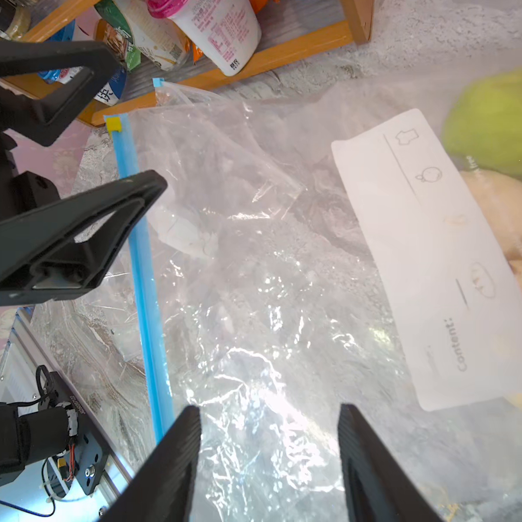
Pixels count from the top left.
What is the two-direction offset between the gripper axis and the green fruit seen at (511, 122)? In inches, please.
right 5.7 inches, up 3.0 inches

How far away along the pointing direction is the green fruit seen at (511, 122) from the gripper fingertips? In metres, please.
0.127 metres

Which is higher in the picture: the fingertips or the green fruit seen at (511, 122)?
the green fruit seen at (511, 122)

